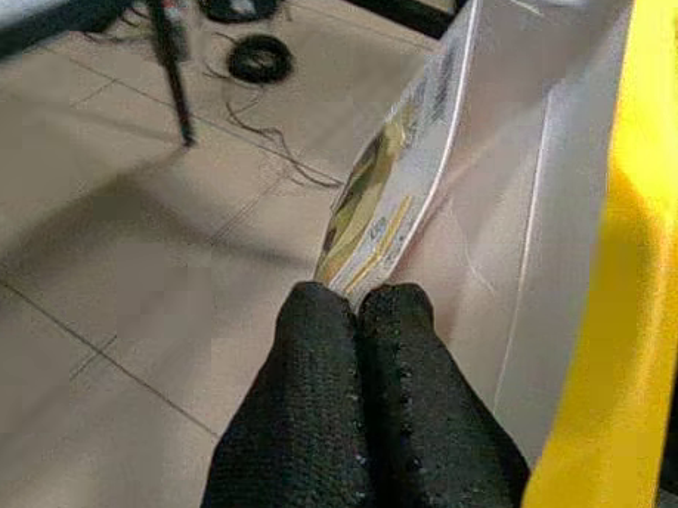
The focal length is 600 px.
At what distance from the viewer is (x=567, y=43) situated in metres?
0.11

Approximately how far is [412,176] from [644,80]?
0.05 meters

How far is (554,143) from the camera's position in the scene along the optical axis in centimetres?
11.1

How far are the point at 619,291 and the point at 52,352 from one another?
0.98m

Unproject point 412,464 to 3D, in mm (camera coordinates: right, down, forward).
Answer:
(7, 21, 60)

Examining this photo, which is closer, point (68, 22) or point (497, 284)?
point (497, 284)

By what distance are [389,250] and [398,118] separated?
4.5cm

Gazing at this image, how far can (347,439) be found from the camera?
6.1 cm

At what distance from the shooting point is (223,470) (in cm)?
6.1

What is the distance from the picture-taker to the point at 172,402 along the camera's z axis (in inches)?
34.00

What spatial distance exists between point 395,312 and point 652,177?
0.114 ft

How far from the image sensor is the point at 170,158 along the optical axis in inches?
46.80

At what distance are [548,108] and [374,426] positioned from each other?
7.6cm

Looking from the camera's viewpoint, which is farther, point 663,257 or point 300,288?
point 300,288

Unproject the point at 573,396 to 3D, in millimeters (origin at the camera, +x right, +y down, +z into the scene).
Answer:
(24, 15, 62)

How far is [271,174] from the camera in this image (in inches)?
45.70

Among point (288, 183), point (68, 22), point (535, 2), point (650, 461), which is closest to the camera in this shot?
point (650, 461)

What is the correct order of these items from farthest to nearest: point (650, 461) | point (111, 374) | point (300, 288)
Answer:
point (111, 374) > point (300, 288) > point (650, 461)

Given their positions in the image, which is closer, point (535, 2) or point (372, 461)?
point (372, 461)

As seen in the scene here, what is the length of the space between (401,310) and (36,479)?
35.03 inches

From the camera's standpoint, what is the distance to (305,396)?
63 mm

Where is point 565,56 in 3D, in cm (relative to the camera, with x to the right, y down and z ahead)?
(4.1, -3.6, 11.1)

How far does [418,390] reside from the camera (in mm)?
67
